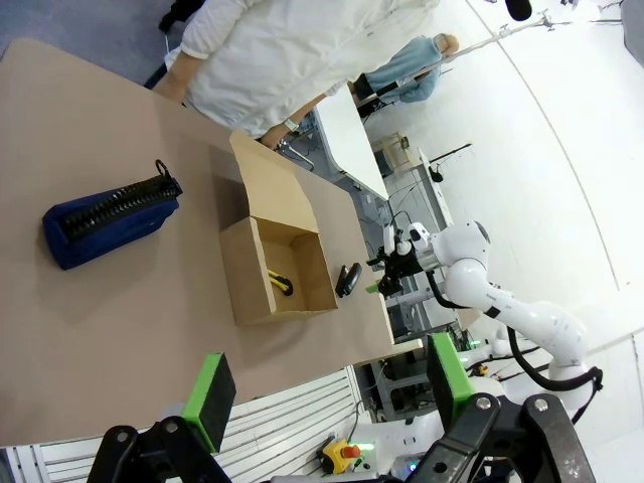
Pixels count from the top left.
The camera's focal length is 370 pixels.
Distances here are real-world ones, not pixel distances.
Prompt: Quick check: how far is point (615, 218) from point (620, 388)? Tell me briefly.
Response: About 1.93 m apart.

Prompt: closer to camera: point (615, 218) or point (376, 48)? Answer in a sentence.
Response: Point (376, 48) is closest.

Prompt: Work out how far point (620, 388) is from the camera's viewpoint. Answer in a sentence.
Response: Point (620, 388) sits about 2.87 m away.

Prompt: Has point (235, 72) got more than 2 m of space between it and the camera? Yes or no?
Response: no

